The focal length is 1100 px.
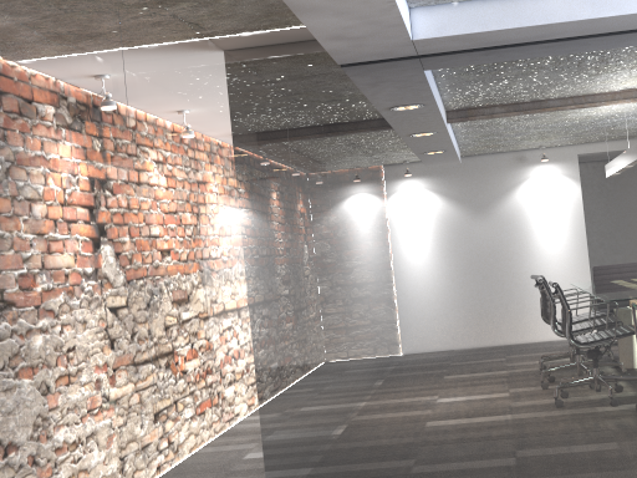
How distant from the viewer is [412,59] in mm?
5013

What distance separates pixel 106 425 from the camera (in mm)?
3204

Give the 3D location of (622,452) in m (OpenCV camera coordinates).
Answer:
(1.35, 0.95, 4.86)

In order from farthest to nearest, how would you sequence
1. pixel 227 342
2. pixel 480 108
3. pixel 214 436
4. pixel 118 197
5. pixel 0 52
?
1. pixel 480 108
2. pixel 227 342
3. pixel 214 436
4. pixel 118 197
5. pixel 0 52

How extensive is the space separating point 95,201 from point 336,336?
1997 millimetres

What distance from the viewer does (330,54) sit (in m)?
4.75

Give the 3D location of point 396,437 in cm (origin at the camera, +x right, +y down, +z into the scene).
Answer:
(35, 90, 502)

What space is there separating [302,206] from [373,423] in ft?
3.43

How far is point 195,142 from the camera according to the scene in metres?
4.49

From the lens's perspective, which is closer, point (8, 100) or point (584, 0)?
point (8, 100)

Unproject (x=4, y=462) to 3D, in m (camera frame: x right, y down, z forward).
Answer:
(-0.71, 0.51, 2.55)

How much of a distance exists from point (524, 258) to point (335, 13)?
158 centimetres

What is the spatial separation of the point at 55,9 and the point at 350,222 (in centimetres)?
219

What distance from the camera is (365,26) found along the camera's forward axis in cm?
425

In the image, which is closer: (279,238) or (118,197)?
(118,197)

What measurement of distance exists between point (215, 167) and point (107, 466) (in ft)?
6.11

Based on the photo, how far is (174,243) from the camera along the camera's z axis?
4.06 m

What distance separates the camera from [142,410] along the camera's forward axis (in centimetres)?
352

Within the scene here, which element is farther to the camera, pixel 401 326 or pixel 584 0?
pixel 401 326

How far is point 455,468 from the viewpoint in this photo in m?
4.97

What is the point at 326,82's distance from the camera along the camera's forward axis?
5.07m

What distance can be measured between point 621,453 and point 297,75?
7.38ft

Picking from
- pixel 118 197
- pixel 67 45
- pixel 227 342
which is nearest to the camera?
pixel 67 45
